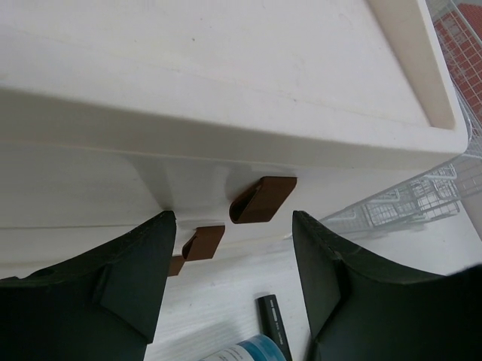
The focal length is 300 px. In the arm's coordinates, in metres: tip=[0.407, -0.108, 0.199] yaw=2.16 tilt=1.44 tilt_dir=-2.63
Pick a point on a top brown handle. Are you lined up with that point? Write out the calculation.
Top brown handle: pixel (258, 203)
Going straight down, the gripper lands at: (231, 216)
Error right in the picture ≈ 0.008 m
Error up in the picture ≈ 0.003 m
Picture right, in the arm's axes = (cos(yaw), sin(yaw)) = (cos(2.16), sin(2.16)) = (-0.556, 0.831)
Picture up, in the arm's axes = (-sin(yaw), cos(yaw)) = (-0.831, -0.556)
Move = error right · picture right + error up · picture up = 0.008 · (-0.556, 0.831) + 0.003 · (-0.831, -0.556) = (-0.007, 0.005) m
New position = tip + move = (0.407, -0.108) + (-0.007, 0.005) = (0.400, -0.103) m
Distance to move = √((-0.007)² + 0.005²) = 0.009 m
Lined up (within 0.02 m)? 0.009 < 0.02, so yes
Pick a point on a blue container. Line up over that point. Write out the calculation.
Blue container: pixel (257, 349)
Going straight down, the gripper lands at: (231, 216)
Error right in the picture ≈ 0.102 m
Error up in the picture ≈ -0.056 m
Picture right, in the arm's axes = (cos(yaw), sin(yaw)) = (cos(2.16), sin(2.16)) = (-0.556, 0.831)
Picture up, in the arm's axes = (-sin(yaw), cos(yaw)) = (-0.831, -0.556)
Move = error right · picture right + error up · picture up = 0.102 · (-0.556, 0.831) + (-0.056) · (-0.831, -0.556) = (-0.010, 0.116) m
New position = tip + move = (0.407, -0.108) + (-0.010, 0.116) = (0.397, 0.008) m
Distance to move = √((-0.010)² + 0.116²) = 0.116 m
Lined up before the move (within 0.02 m)? 0.116 ≥ 0.02, so no
